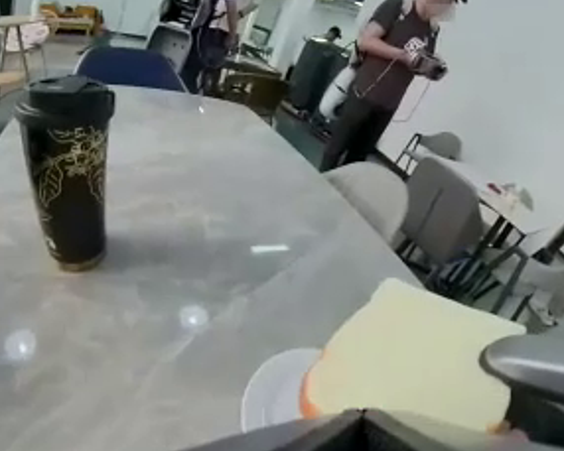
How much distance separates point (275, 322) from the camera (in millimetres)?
334

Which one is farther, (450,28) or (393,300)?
(450,28)

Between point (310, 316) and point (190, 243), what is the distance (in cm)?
18.6

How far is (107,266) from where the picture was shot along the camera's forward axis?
0.33 m

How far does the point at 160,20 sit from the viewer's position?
1905mm

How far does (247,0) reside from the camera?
8.011 ft

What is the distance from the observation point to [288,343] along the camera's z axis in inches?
12.32

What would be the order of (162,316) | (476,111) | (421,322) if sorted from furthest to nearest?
(476,111), (162,316), (421,322)

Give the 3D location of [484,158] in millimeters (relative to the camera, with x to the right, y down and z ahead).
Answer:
(1890, -703, 2402)

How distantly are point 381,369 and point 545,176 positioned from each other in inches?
112.63

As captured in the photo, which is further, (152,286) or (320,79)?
(320,79)

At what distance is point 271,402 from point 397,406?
0.477ft

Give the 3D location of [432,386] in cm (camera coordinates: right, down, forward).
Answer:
(8.2, 9.1, 13.6)

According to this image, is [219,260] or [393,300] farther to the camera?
[219,260]

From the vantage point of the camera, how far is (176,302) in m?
0.32

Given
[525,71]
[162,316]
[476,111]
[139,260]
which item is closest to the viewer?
[162,316]

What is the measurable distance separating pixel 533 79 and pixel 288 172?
109.13 inches

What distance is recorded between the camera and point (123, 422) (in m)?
0.20

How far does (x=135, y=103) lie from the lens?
0.76 metres

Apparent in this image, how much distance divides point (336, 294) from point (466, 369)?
26.5cm

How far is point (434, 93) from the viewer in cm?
278.6

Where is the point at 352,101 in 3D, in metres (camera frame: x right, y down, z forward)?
(0.403, -0.775, 1.745)

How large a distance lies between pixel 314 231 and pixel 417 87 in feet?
10.58
